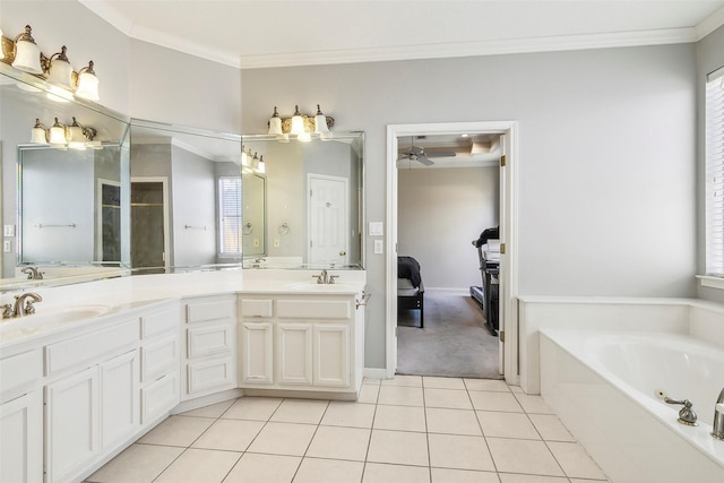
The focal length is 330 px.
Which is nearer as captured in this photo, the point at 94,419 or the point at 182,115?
the point at 94,419

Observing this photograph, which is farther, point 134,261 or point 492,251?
point 492,251

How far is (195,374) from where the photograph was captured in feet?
7.41

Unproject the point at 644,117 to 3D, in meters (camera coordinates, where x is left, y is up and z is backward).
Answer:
(-2.20, 0.97, -2.56)

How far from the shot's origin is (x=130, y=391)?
1.80 metres

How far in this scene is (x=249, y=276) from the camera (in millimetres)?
2914

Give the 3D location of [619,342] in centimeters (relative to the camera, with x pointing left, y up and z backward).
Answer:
(-176, -69, -224)

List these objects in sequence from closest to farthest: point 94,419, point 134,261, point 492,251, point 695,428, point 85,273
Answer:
point 695,428 < point 94,419 < point 85,273 < point 134,261 < point 492,251

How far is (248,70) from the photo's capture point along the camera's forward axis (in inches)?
114

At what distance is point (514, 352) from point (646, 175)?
1.73 m

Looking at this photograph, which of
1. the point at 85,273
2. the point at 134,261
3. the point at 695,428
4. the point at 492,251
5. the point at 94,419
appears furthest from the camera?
the point at 492,251

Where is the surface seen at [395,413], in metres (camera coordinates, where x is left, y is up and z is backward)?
(-0.23, -1.18, -2.25)

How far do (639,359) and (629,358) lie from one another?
0.06 meters

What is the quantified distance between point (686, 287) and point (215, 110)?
13.4 feet

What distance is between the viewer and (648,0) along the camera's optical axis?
7.14ft

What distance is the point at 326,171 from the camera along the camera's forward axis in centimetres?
290

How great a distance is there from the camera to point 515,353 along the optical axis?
267 centimetres

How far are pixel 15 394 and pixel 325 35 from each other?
2753mm

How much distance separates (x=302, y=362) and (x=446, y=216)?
494 cm

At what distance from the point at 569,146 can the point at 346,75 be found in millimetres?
1914

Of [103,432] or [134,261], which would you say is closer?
[103,432]

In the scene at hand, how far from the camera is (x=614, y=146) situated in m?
2.59

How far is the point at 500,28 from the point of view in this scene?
2.47 metres
